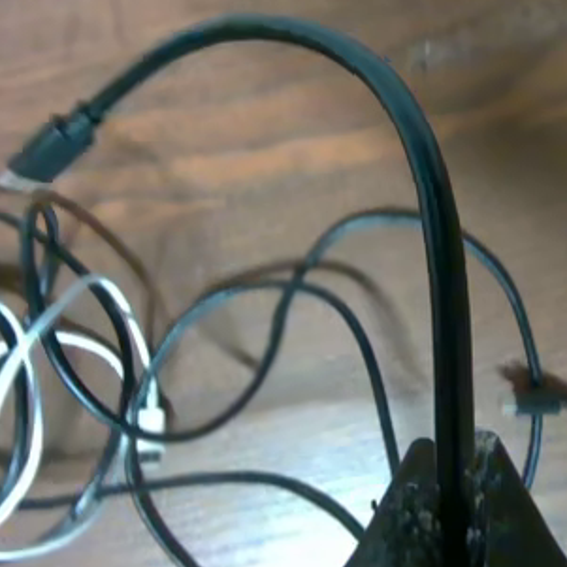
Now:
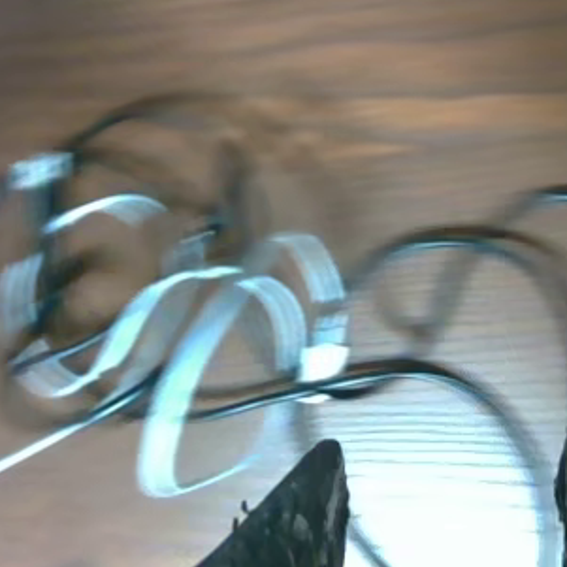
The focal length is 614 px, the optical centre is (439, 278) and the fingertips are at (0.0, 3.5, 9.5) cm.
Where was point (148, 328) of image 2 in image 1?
out of view
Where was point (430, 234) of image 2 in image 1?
[246, 278]
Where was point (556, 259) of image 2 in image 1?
[362, 281]
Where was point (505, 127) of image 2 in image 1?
[309, 167]
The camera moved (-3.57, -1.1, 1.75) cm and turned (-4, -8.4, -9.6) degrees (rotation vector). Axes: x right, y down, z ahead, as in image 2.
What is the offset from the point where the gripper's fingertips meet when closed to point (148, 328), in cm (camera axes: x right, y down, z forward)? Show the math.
Match in image 1: out of view, so can't triangulate
Depth ~ 28.4 cm
Right of the camera = (x - centre x) * depth / focal length = (148 - 439) * 28.4 / 614 = -13.5 cm
Down from the camera = (y - centre y) * depth / focal length = (328 - 278) * 28.4 / 614 = 2.3 cm
From the fingertips = (right, down, depth) - fingertips = (-13.5, 2.3, 28.4) - (0.0, 3.5, 9.5) = (-13.5, -1.2, 18.9) cm
Between the fingers? no
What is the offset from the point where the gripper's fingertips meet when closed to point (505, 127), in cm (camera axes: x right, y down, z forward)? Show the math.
Match in image 1: (309, 167)
Lens distortion: small
Without the rotation = (309, 167) rotated by (4, 8.4, 9.6) degrees = (423, 112)
Disparity in x = 423 - 505 = -82 px
Pixels from centre = 423 - 439 = -16 px
Depth = (focal length * move right - pixels from centre * move ahead) / disparity = (614 * (-3.57) - (-16) * 1.75) / (-82) = (-2191.98 - (-28)) / (-82) = -2163.98 / (-82) = 26.4 cm
Right of the camera = (x - centre x) * depth / focal length = (505 - 439) * 26.4 / 614 = 2.8 cm
Down from the camera = (y - centre y) * depth / focal length = (127 - 278) * 26.4 / 614 = -6.5 cm
From the fingertips = (right, down, depth) - fingertips = (2.8, -6.5, 26.4) - (0.0, 3.5, 9.5) = (2.8, -10.0, 16.9) cm
Between the fingers? no
